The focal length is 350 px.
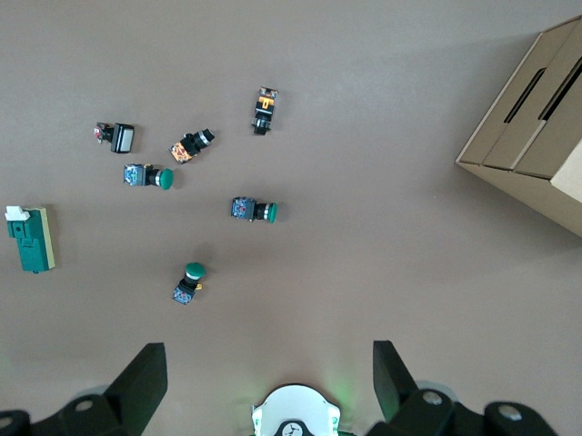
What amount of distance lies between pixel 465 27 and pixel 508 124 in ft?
0.607

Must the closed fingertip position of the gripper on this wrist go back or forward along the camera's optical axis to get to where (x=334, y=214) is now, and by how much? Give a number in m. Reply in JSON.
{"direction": "forward", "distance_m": 0.490}

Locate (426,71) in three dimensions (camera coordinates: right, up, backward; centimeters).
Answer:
(22.5, 25.0, -58.8)

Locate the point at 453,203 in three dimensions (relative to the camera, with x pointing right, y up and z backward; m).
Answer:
(0.293, 0.030, -0.641)

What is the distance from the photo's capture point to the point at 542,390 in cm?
72.7

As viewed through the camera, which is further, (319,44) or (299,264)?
(299,264)

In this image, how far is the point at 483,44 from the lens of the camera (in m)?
0.575

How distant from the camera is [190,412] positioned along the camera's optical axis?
77.4 centimetres

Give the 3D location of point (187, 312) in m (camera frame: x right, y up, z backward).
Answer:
(-0.214, -0.190, -0.714)

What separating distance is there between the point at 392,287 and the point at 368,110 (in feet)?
1.105

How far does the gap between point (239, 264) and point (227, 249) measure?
38mm

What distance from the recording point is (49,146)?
0.640 metres

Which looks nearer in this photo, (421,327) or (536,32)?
(536,32)

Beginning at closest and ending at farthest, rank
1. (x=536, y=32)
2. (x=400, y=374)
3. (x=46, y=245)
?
(x=400, y=374) < (x=536, y=32) < (x=46, y=245)

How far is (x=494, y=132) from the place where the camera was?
549mm

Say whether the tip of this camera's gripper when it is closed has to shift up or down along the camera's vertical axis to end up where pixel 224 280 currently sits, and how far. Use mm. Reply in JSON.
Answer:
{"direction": "down", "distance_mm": 60}

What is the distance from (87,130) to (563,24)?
0.789 m

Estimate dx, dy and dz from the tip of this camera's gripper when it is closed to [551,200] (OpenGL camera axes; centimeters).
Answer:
(35.4, 8.5, -29.9)

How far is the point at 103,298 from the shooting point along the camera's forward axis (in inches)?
28.05

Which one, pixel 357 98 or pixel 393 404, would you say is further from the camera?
pixel 357 98

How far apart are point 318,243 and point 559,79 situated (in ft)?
1.420

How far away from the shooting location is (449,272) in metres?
0.674

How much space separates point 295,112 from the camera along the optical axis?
2.008 ft

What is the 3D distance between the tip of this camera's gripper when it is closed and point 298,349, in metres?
0.599

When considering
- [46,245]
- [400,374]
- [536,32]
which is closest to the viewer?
[400,374]

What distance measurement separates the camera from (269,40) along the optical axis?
1.919 feet

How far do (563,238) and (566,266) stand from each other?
0.058 meters
